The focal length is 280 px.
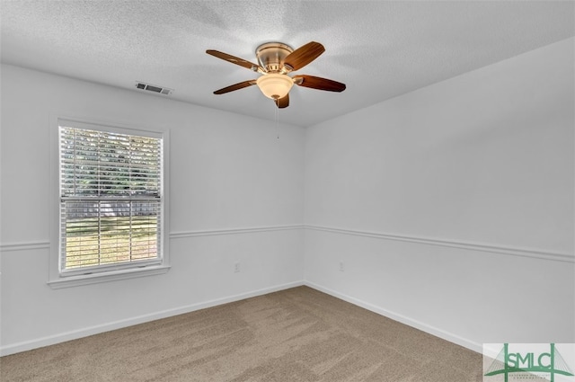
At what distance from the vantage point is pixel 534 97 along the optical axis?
2.26 meters

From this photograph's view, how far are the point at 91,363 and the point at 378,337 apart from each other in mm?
2533

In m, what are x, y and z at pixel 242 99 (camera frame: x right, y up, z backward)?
(-0.53, 1.06, -3.31)

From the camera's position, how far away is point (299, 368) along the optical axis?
2271mm

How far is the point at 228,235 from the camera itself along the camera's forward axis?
12.4 feet

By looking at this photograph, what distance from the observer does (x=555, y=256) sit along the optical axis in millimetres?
2137

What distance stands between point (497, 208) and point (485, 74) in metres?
1.19

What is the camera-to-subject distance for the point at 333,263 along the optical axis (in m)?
4.01

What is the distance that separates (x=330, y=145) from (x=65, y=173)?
3.11 meters

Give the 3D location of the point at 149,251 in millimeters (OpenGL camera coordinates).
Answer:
(-1545, -674, -3191)

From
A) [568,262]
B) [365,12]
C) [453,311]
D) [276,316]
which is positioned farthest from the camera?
[276,316]

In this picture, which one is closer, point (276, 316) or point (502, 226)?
point (502, 226)

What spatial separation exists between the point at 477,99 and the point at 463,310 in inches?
76.1

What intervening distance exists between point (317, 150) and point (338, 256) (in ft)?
5.21

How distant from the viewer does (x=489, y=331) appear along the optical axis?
2465 mm

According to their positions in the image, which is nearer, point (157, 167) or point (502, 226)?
point (502, 226)

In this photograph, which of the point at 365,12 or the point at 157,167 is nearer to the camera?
the point at 365,12

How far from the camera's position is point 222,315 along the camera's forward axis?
129 inches

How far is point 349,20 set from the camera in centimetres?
185

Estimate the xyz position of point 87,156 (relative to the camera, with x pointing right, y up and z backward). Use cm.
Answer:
(-198, 34, -282)

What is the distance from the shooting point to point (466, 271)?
262cm

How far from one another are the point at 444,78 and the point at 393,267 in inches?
80.0

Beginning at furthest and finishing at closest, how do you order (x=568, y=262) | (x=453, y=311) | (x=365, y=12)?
(x=453, y=311), (x=568, y=262), (x=365, y=12)
